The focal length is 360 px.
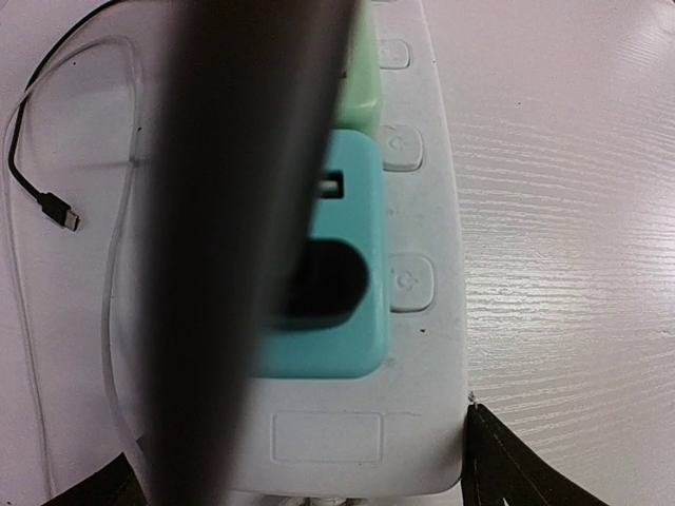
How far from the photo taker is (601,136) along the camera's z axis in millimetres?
142

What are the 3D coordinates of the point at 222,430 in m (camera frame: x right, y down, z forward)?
(-0.029, 0.051, 0.089)

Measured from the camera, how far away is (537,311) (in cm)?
12.2

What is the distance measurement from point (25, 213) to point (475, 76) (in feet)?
0.783

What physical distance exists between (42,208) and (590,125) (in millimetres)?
275

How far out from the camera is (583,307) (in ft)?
0.399

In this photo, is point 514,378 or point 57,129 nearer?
point 514,378

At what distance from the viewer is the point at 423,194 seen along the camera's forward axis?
0.103 meters

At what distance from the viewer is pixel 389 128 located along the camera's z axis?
10.9 centimetres

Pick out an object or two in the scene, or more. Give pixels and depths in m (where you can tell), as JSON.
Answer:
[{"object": "green plug", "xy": [361, 74], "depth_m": 0.105}, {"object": "socket", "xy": [427, 359], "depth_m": 0.091}, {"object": "teal plug", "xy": [351, 319], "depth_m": 0.083}, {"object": "dark blurred bar", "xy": [233, 265]}]

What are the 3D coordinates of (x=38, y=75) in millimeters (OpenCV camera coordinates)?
(-195, -116, 167)

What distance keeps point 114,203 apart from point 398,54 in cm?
13.3

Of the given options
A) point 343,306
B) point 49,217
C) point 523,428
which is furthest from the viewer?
point 49,217

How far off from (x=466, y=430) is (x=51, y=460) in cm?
17.3

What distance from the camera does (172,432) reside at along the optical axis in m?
0.081

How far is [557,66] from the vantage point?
154mm

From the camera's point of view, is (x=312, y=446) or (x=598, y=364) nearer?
(x=312, y=446)

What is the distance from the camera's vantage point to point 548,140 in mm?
142
